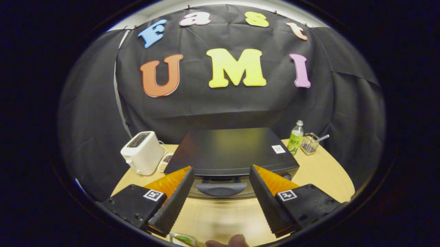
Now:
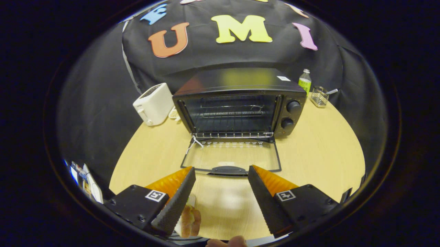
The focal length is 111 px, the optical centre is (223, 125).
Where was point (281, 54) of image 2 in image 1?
[274, 99]
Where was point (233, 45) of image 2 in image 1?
[226, 90]
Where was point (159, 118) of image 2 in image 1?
[148, 170]
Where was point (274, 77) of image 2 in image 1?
[267, 144]
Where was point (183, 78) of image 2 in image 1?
[172, 125]
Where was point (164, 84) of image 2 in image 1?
[152, 133]
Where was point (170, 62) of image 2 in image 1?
[160, 104]
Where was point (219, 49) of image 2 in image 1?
[211, 94]
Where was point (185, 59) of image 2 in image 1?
[175, 103]
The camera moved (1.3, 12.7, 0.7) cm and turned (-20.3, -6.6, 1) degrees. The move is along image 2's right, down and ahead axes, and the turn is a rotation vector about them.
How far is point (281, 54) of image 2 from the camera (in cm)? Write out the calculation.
Same point in image 1: (274, 99)
Lens distortion: too large to triangulate
Depth by eye: about 47.6 cm
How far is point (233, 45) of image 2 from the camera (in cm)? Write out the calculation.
Same point in image 1: (226, 90)
Lens distortion: too large to triangulate
Depth by eye: about 48.5 cm
